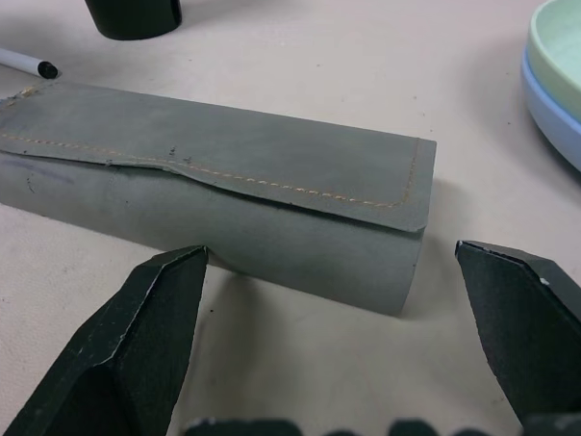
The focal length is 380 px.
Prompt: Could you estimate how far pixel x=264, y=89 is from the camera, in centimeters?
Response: about 19.2 centimeters

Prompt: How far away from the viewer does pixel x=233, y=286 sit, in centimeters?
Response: about 11.3 centimeters

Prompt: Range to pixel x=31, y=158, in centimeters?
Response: about 12.2 centimeters

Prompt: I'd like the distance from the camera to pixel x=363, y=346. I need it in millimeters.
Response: about 99 millimeters

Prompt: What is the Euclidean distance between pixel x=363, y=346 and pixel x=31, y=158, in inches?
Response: about 4.7 inches

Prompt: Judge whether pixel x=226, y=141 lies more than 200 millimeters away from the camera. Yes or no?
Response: no

